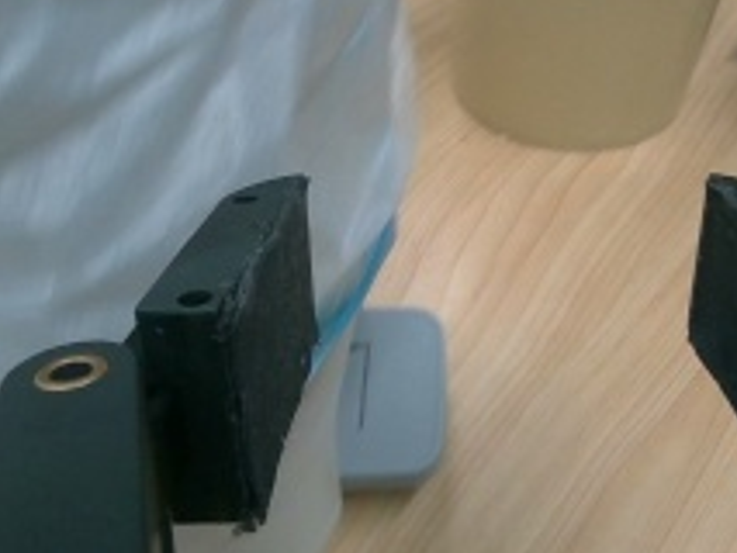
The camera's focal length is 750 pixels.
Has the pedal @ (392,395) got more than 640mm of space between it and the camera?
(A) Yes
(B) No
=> (B)
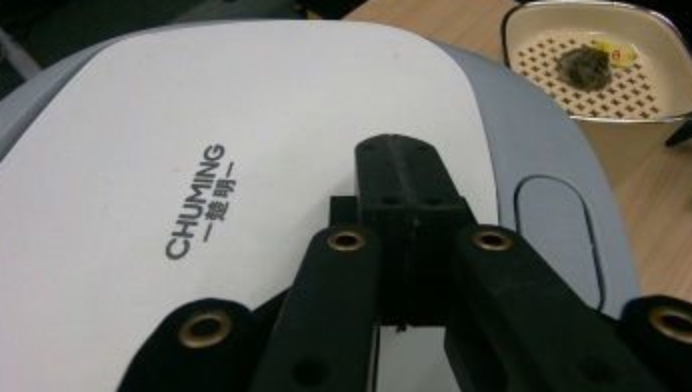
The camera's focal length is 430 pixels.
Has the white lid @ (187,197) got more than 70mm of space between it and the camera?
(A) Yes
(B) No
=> (A)
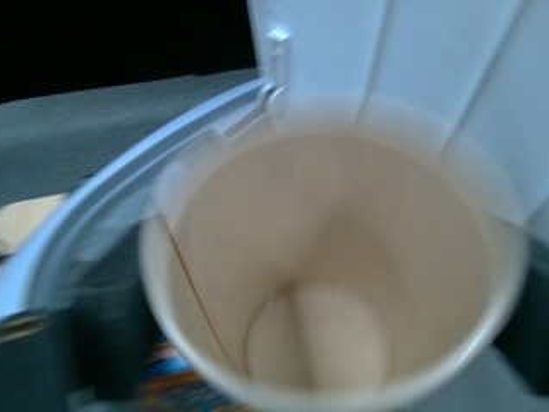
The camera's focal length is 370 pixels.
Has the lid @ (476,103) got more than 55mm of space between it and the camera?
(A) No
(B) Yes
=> (B)
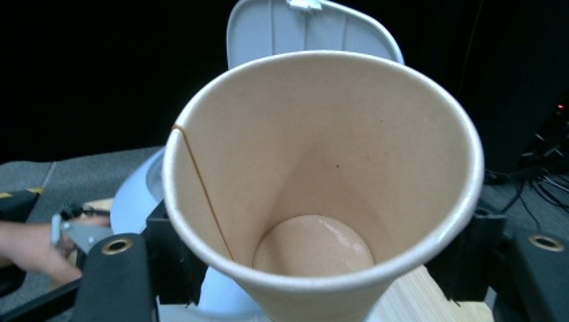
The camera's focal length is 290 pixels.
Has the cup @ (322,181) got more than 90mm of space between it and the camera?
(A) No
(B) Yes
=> (B)
